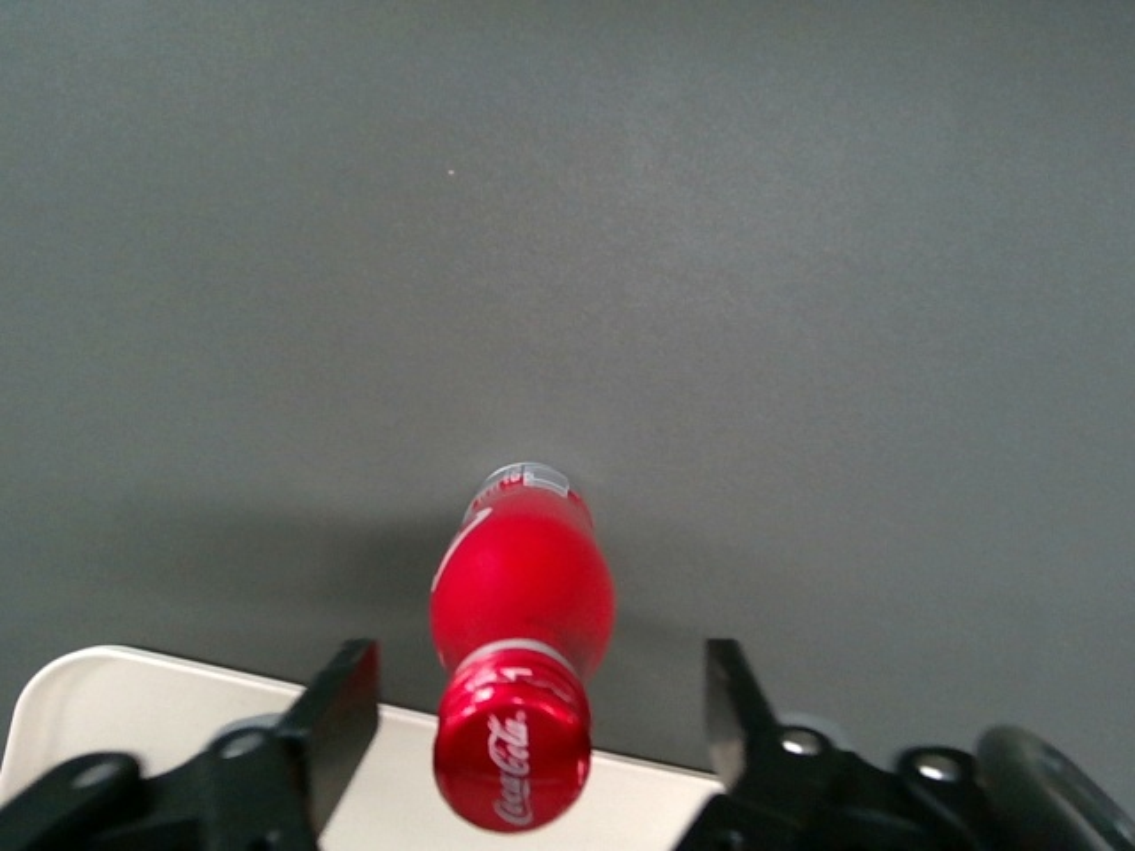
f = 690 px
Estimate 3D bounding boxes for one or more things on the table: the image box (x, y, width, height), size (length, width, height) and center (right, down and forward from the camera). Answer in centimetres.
- red Coca-Cola bottle: [431, 463, 183, 368]; [4.0, 3.3, 18.0]; [-1.2, 3.7, 19.4] cm

